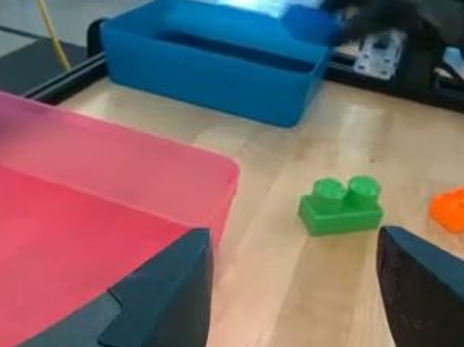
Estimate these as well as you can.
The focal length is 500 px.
**Question:** Could you tell me how long the small green studded brick is in the real world?
**Answer:** About 64 millimetres.

**Question:** For my lab report, what is the width of the small green studded brick?
**Answer:** About 44 millimetres.

